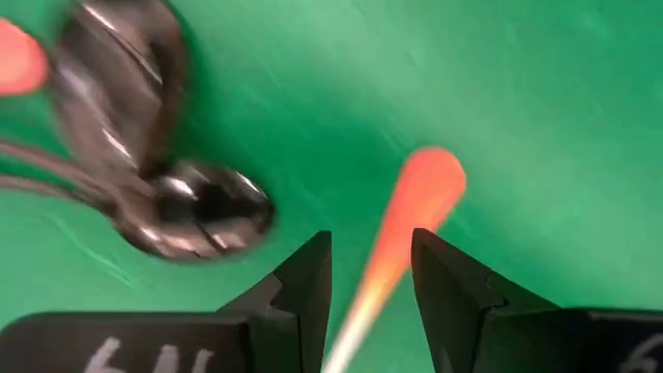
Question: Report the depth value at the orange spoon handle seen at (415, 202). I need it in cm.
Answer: 13.4 centimetres

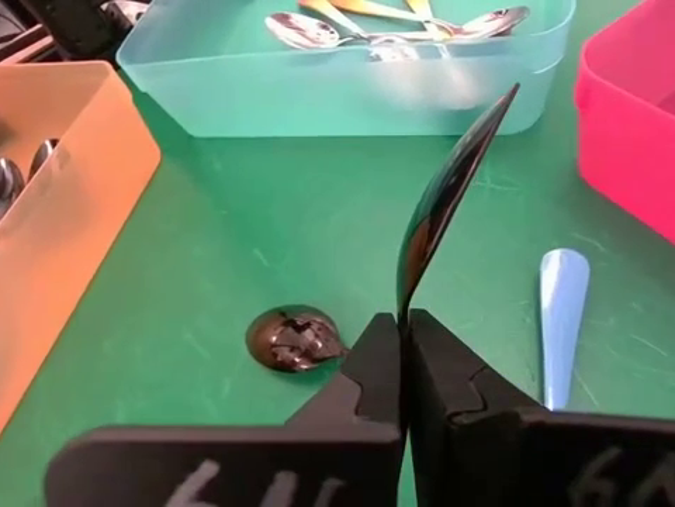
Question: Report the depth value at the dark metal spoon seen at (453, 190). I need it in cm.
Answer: 10.1 centimetres

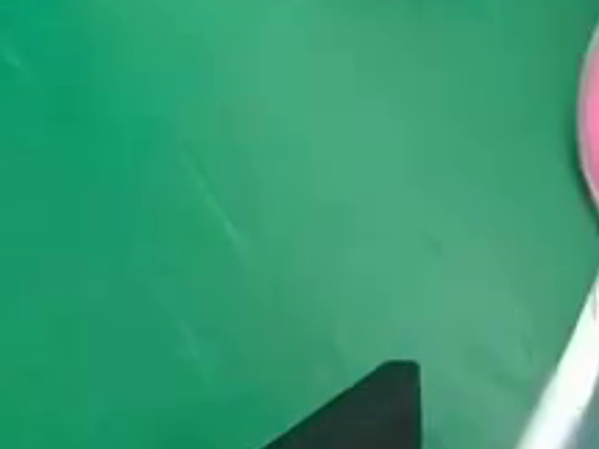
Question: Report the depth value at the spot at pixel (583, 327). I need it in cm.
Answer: 12.3 centimetres

